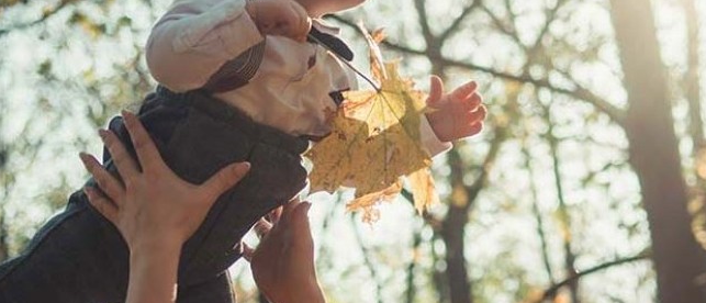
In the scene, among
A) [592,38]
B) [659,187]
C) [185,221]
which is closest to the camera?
[185,221]

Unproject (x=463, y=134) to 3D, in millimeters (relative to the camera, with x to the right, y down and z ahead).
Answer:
(144, -22, 1780)

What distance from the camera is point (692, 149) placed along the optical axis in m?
8.10

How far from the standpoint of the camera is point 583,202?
27.3 ft

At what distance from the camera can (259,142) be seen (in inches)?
65.2

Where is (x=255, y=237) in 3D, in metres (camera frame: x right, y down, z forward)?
(-0.14, 0.12, 2.01)

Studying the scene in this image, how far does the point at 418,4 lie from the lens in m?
7.65

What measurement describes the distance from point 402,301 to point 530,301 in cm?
428

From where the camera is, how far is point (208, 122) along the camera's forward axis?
1648 mm

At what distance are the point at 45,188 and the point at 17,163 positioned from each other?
452mm

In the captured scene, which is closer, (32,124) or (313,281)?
(313,281)

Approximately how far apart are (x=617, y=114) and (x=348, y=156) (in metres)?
3.23

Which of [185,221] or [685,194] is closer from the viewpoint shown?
[185,221]

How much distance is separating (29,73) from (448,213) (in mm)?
2790

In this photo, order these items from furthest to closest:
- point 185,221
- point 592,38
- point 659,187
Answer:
point 592,38
point 659,187
point 185,221

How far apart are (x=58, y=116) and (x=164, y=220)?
19.8 feet

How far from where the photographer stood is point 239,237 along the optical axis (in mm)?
1742

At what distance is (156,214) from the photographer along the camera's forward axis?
5.29 ft

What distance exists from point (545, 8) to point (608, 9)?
2.21 metres

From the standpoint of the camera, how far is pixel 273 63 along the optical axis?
1.62 metres

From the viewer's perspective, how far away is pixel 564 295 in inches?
379

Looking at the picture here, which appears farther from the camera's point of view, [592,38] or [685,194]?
[592,38]

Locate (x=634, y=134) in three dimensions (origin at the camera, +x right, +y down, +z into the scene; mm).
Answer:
(967, -58, 4699)
